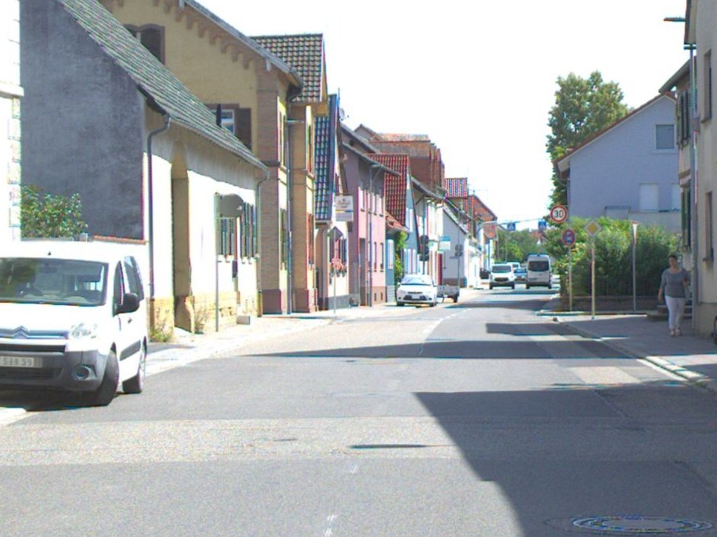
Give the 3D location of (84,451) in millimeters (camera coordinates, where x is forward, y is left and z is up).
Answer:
(20682, 2150, -1429)

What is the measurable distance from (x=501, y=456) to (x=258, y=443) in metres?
2.51

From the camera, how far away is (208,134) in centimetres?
5739

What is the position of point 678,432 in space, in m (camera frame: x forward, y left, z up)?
(22.12, -2.69, -1.37)

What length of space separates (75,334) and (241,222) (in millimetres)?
36509

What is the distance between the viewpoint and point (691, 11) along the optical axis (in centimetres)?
5397

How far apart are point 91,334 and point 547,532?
557 inches

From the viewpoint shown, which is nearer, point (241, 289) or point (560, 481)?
point (560, 481)

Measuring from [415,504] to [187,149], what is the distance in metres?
37.8

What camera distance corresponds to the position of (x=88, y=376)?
27.9 metres

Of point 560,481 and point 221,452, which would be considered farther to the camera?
point 221,452

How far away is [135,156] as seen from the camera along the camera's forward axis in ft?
165

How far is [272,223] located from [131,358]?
4576 centimetres

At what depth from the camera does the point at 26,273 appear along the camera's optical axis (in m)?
30.3

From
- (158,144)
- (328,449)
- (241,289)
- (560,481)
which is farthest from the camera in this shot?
(241,289)

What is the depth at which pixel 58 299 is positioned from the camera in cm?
2835

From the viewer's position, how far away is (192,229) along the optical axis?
53.8 m

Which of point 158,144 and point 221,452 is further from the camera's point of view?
point 158,144

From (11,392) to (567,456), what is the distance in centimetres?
1019

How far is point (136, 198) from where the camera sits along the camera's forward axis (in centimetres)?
5025

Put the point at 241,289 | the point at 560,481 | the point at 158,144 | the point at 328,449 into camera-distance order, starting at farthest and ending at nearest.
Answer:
the point at 241,289
the point at 158,144
the point at 328,449
the point at 560,481

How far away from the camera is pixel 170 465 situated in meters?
19.0

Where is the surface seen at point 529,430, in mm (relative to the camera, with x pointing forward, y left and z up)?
(22015, -1433, -1348)
